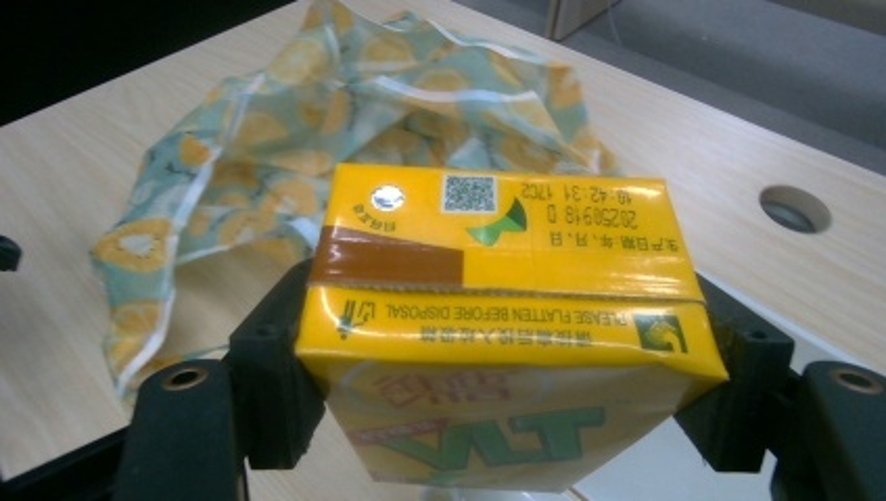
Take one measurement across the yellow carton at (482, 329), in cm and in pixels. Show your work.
Real size ~ 6.1 cm
Endpoints: (303, 320), (714, 341)
Size in the image = sqrt((714 - 303)**2 + (341 - 320)**2) = 412 px
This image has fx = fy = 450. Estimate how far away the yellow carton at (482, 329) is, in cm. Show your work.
Distance from the camera = focal length * real size / size in the image = 450 * 6.1 / 412 = 6.7 cm
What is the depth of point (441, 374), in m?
0.067
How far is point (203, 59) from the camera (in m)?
0.459
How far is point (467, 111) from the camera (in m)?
0.282
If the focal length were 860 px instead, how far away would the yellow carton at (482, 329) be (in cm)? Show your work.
Distance from the camera = focal length * real size / size in the image = 860 * 6.1 / 412 = 12.7 cm
